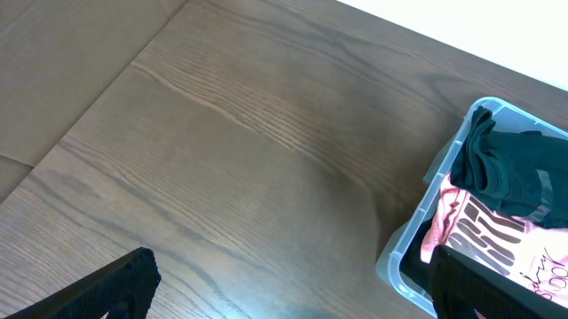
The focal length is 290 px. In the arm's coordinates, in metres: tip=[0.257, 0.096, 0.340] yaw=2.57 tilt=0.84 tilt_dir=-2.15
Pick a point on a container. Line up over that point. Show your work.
Container: at (516, 120)
Where the gripper would land: (283, 272)
Gap right in the picture ≈ 0.293 m
Gap up in the picture ≈ 0.178 m
Picture right, in the arm's axes = (cos(yaw), sin(yaw)) = (cos(2.57), sin(2.57)) = (-0.841, 0.541)
Picture up, in the arm's axes = (-sin(yaw), cos(yaw)) = (-0.541, -0.841)
Move = gap right × picture right + gap up × picture up = 0.293 × (-0.841, 0.541) + 0.178 × (-0.541, -0.841) = (-0.343, 0.009) m
New position = tip + move = (0.257, 0.096) + (-0.343, 0.009) = (-0.086, 0.105) m
Length of the move = √((-0.343)² + 0.009²) = 0.343 m
Lined up to begin with (within 0.02 m)? 0.343 ≥ 0.02, so no
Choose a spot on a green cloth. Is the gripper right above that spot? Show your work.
Green cloth: at (509, 167)
Where the gripper would land: (283, 272)
Gap right in the picture ≈ 0.250 m
Gap up in the picture ≈ 0.107 m
Picture right, in the arm's axes = (cos(yaw), sin(yaw)) = (cos(2.57), sin(2.57)) = (-0.841, 0.541)
Picture up, in the arm's axes = (-sin(yaw), cos(yaw)) = (-0.541, -0.841)
Move = gap right × picture right + gap up × picture up = 0.250 × (-0.841, 0.541) + 0.107 × (-0.541, -0.841) = (-0.268, 0.045) m
New position = tip + move = (0.257, 0.096) + (-0.268, 0.045) = (-0.011, 0.141) m
Length of the move = √((-0.268)² + 0.045²) = 0.272 m
Lined up (within 0.02 m)? 0.272 ≥ 0.02, so no
